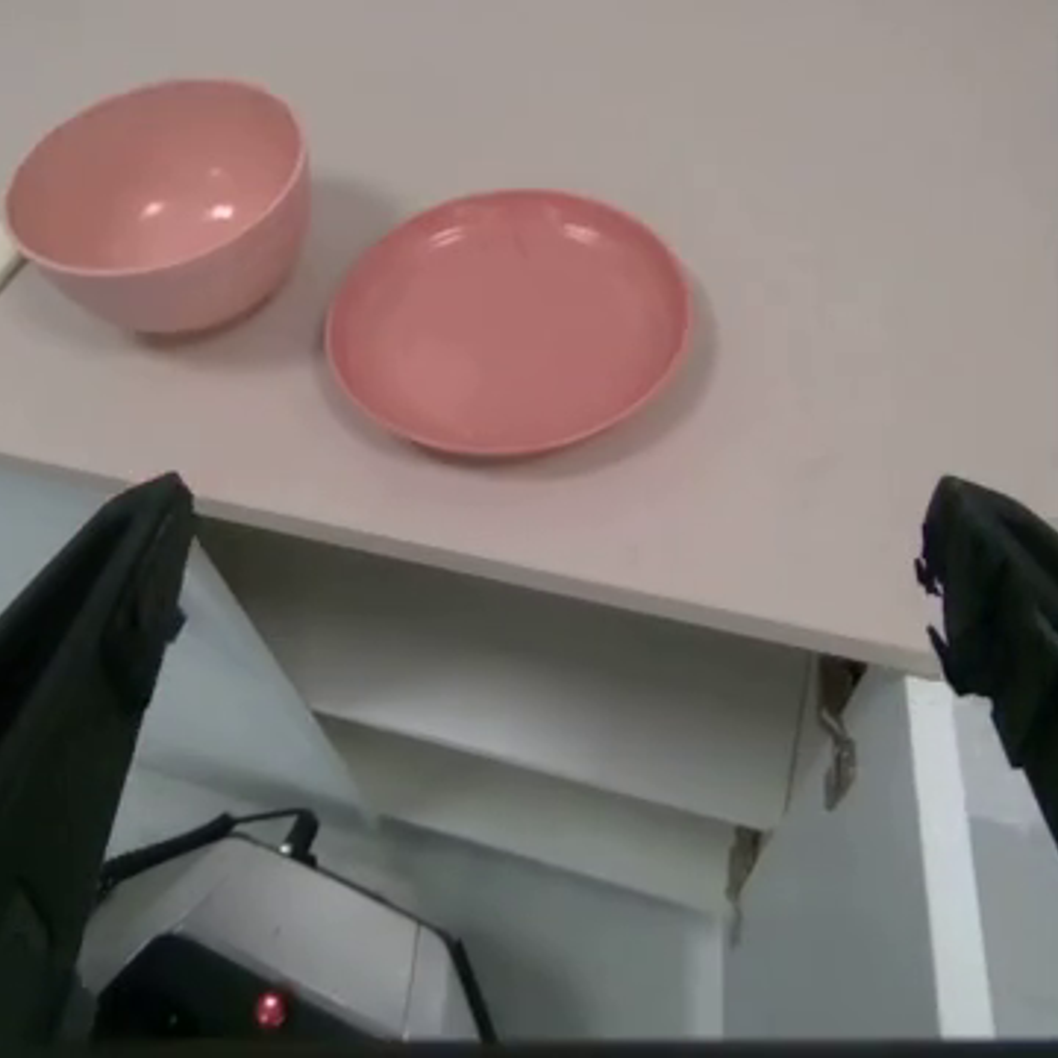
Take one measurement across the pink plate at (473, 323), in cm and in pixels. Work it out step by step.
Physical size ≈ 17.1 cm
Edge pixels: (324, 323), (692, 323)
Size in the image = 692 − 324 = 368 px
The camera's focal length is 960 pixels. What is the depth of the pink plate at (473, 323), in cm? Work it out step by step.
Depth = focal length × physical size / size in the image = 960 × 17.1 / 368 = 44.6 cm
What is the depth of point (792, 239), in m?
0.478
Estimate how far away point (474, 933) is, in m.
1.046
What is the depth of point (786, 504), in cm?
39.1
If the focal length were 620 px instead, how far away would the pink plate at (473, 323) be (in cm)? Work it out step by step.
Depth = focal length × physical size / size in the image = 620 × 17.1 / 368 = 28.8 cm
